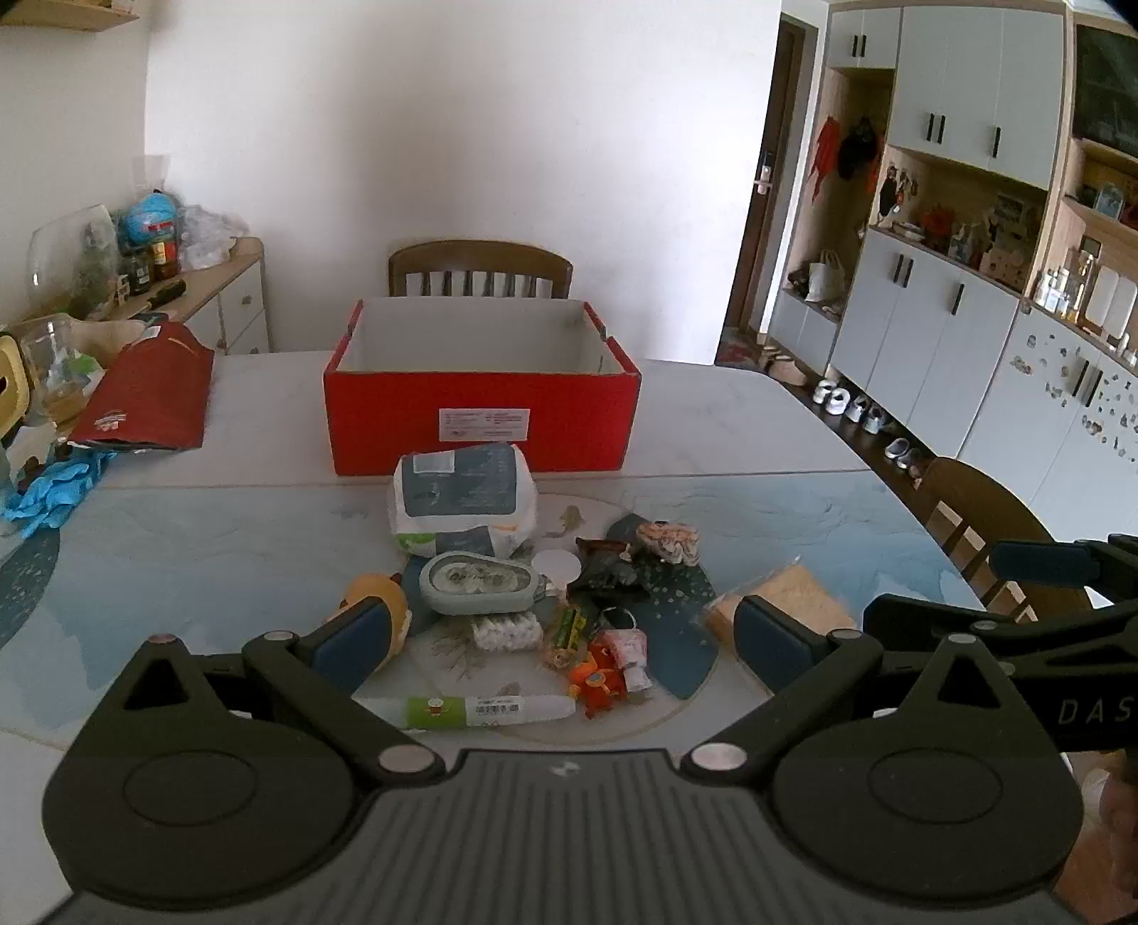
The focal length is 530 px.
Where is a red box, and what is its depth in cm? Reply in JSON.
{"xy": [480, 420], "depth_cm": 47.0}
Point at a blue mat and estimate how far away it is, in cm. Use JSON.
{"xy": [213, 540], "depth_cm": 38.8}
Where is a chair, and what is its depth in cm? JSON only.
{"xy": [480, 267], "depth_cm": 124.9}
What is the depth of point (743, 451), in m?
0.603
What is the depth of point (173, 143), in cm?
87.2
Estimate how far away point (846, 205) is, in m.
2.513
